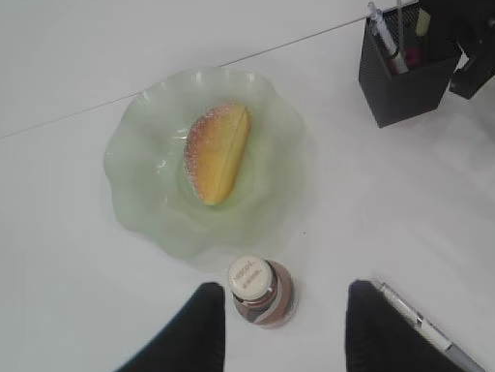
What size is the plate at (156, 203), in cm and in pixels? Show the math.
Real span ≈ 21.0 cm
Edge pixels: (108, 177), (302, 145)
Apparent span = sqrt((302 - 108)^2 + (177 - 145)^2) = 197 px
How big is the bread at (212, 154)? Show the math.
Real span ≈ 10.5 cm
Edge pixels: (201, 197), (226, 105)
Apparent span = sqrt((226 - 201)^2 + (197 - 105)^2) = 95 px
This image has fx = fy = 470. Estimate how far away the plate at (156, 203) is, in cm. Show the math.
Depth = focal length * real span / apparent span = 470 * 21.0 / 197 = 50.1 cm
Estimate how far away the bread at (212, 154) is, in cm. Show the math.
Depth = focal length * real span / apparent span = 470 * 10.5 / 95 = 51.9 cm
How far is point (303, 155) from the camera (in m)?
0.553
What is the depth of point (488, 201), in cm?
51.3
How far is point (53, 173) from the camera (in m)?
0.579
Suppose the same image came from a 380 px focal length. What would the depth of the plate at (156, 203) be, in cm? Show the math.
Depth = focal length * real span / apparent span = 380 * 21.0 / 197 = 40.5 cm
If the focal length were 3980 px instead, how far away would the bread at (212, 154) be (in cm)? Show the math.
Depth = focal length * real span / apparent span = 3980 * 10.5 / 95 = 439.9 cm
